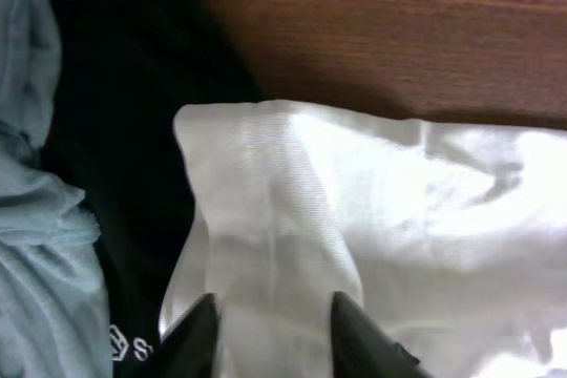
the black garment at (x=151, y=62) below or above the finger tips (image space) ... Above.
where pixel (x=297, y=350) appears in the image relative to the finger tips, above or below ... Below.
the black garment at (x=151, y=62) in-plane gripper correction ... Left: 5 cm, then up: 6 cm.
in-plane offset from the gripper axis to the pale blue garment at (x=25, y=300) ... Left: 11 cm, then down: 3 cm.
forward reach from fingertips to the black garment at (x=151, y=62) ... 7 cm.
